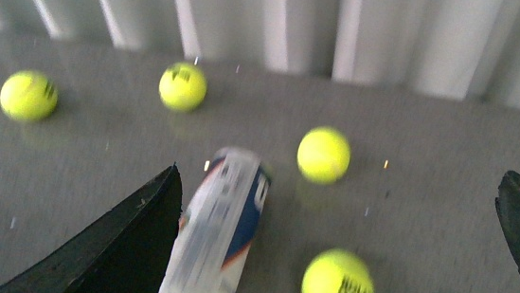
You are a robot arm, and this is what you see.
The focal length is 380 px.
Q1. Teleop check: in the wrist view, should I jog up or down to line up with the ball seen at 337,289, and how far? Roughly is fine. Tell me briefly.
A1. Around 25cm down, I think.

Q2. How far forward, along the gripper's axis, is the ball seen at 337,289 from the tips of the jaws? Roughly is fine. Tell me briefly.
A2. 13cm more.

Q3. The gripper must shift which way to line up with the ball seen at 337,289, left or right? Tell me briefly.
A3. Going by the photo, right.

